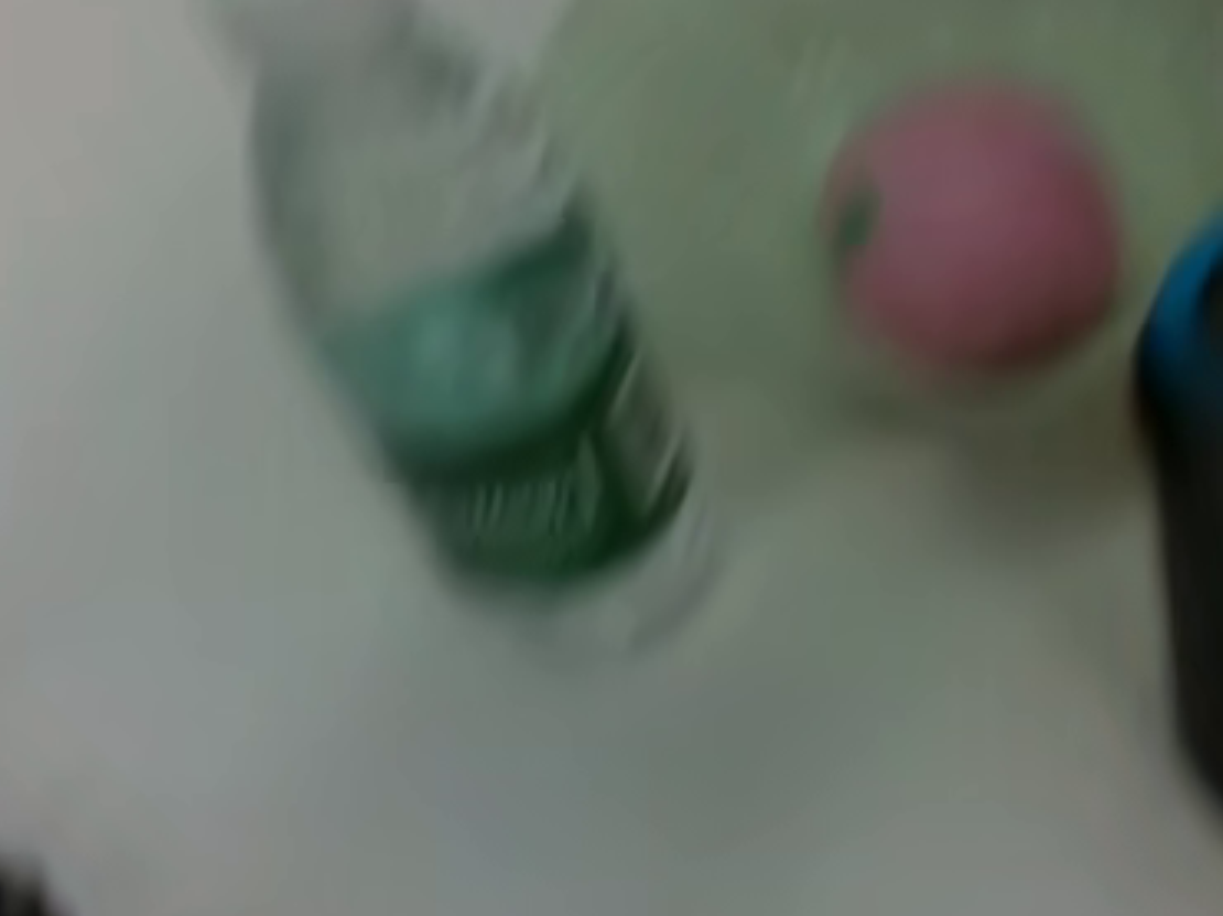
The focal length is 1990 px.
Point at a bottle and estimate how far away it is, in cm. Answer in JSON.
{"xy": [431, 233], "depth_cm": 33.2}
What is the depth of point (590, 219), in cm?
35.7
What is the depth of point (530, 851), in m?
0.40
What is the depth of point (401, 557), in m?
0.46
